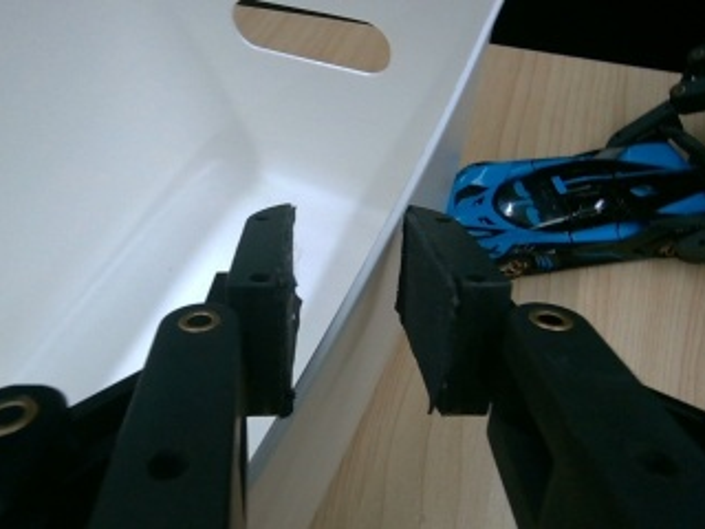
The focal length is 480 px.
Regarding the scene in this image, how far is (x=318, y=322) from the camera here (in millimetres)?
240

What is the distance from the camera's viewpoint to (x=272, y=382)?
8.3cm

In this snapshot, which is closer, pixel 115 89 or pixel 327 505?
pixel 327 505

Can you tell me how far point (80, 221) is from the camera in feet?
0.776

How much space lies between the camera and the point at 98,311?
23.9cm

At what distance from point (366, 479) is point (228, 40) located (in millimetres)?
226

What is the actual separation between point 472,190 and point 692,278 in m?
0.122

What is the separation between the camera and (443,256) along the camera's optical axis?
0.087 meters

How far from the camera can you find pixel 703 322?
0.247 m

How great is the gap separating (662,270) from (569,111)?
0.421 ft

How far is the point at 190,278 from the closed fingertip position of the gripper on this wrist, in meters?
0.164

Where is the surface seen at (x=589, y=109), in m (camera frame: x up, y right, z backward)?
(0.105, 0.160, -0.333)

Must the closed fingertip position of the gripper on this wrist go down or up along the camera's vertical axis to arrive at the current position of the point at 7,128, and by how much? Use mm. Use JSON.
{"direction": "up", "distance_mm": 54}

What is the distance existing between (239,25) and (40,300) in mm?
277

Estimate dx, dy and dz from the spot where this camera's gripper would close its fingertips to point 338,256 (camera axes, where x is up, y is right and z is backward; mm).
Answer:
(0, -6, -152)

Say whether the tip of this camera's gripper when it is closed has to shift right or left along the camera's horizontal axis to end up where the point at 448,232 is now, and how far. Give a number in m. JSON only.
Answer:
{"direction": "right", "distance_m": 0.022}

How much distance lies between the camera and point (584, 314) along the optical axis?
0.815ft

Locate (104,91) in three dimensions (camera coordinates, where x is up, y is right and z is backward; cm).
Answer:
(8.7, -12.4, -23.0)

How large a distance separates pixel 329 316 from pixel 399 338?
37 mm

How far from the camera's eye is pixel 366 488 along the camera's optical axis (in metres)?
0.204

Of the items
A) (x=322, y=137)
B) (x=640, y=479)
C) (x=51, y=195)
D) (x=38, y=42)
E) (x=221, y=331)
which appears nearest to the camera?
(x=640, y=479)

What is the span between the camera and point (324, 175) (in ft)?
0.907

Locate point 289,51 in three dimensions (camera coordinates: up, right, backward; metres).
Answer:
(0.165, -0.049, -0.368)

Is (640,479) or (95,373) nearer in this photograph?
(640,479)

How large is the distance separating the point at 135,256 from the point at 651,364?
0.266m

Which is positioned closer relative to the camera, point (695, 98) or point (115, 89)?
point (115, 89)

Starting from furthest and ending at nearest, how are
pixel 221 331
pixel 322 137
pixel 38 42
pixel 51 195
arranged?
pixel 322 137
pixel 51 195
pixel 38 42
pixel 221 331
